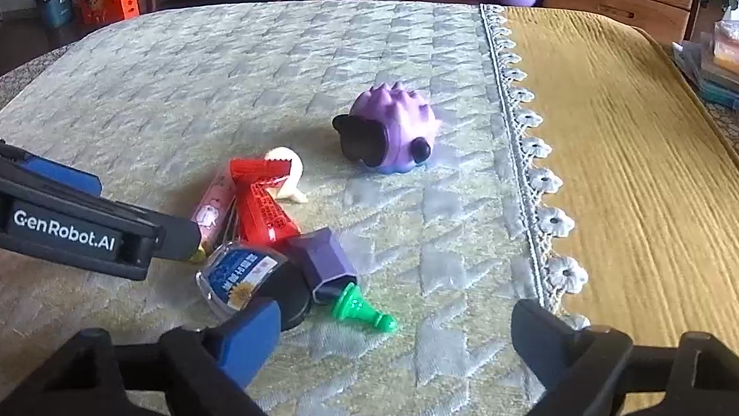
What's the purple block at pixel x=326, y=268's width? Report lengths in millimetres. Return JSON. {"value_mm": 20}
